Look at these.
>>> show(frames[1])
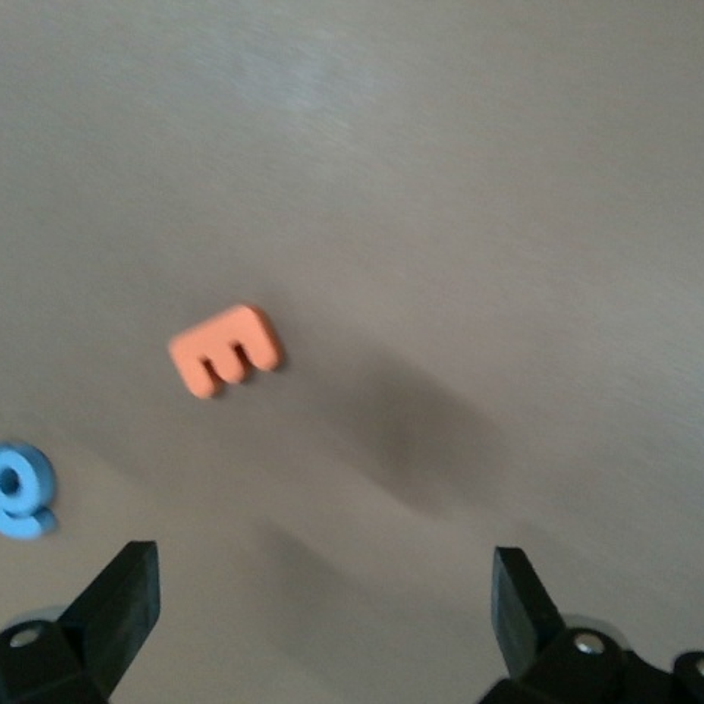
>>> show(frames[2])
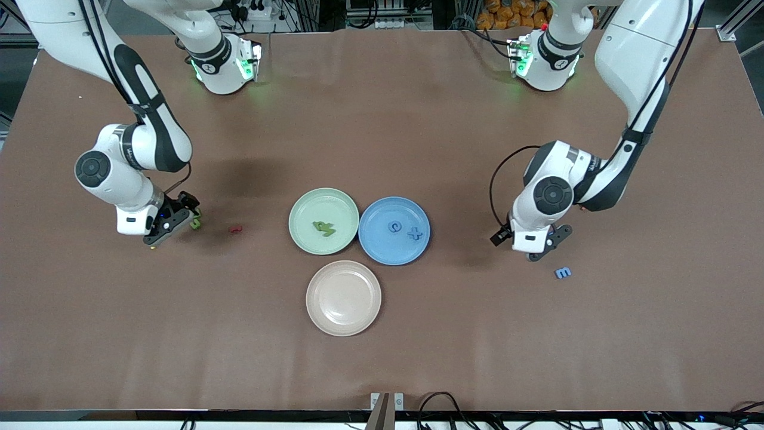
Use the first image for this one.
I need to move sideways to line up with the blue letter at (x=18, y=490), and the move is 0.116 meters left.
